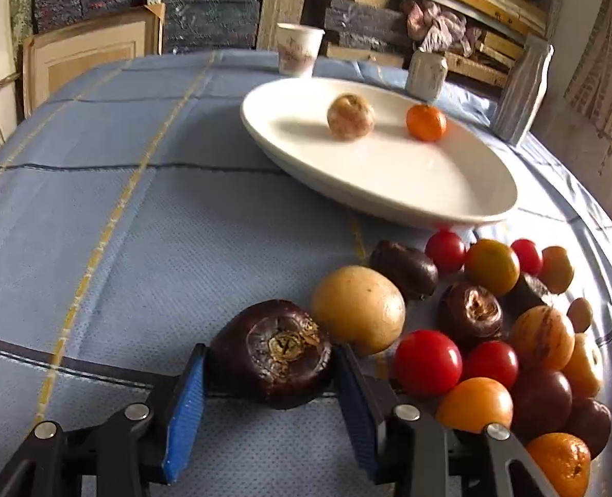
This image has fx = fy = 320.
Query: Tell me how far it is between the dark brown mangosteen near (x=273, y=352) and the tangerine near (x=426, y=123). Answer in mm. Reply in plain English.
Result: I get 298 mm.
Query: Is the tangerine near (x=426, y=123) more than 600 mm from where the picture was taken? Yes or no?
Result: no
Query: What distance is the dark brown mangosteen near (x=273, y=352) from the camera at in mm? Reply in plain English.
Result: It's roughly 106 mm from the lens.
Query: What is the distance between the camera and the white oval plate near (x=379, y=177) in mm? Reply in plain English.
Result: Approximately 246 mm.
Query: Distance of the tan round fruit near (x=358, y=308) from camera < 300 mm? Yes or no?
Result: yes
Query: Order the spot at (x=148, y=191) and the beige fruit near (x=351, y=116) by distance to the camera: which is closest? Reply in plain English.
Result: Pretty sure it's the spot at (x=148, y=191).
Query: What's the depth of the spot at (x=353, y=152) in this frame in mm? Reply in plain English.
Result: About 271 mm from the camera.
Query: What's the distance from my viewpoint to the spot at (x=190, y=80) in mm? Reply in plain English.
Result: 387 mm, roughly.
